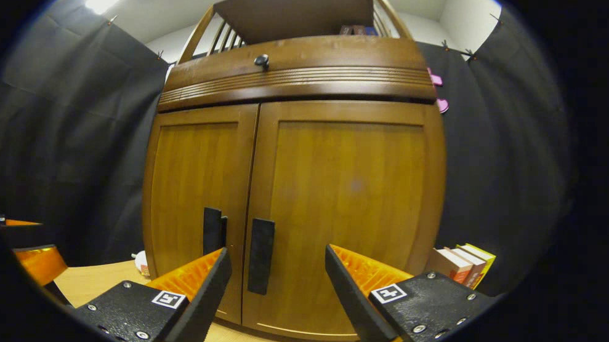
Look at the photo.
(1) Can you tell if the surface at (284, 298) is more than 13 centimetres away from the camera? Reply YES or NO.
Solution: YES
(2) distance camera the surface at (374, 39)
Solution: 29.2 centimetres
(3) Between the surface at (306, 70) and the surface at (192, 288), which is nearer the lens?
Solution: The surface at (192, 288)
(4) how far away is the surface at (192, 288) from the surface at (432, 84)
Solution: 41.4 centimetres
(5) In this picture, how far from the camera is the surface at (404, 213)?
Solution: 25.3 centimetres
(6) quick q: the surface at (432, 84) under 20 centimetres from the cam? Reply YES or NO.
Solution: NO
